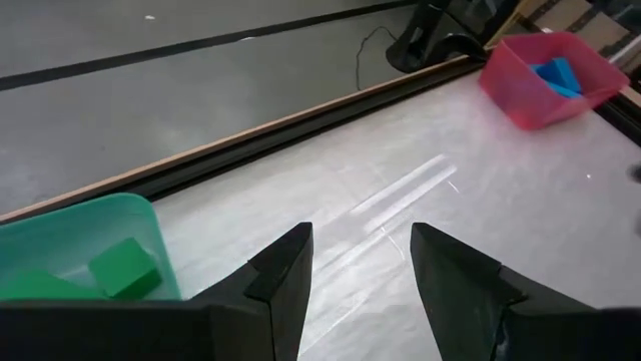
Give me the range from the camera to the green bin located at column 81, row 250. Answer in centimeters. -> 21.4 centimeters.
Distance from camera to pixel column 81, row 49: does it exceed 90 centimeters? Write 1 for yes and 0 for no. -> 1
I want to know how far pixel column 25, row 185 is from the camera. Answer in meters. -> 1.068 meters.
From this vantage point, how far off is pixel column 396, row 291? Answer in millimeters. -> 274 millimeters.
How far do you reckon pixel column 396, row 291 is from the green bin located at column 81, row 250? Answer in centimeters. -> 23.5 centimeters.
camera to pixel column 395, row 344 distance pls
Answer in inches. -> 9.8 inches.
